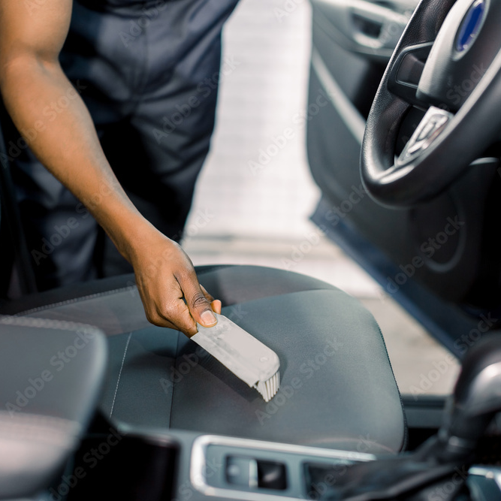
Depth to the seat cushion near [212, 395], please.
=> Depth: 1171 mm.
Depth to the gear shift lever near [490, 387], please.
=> Depth: 893 mm.
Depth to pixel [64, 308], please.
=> Depth: 1371 mm.
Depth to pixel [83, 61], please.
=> Depth: 1588 mm.
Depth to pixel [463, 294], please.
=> Depth: 1710 mm.
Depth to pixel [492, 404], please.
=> Depth: 896 mm.
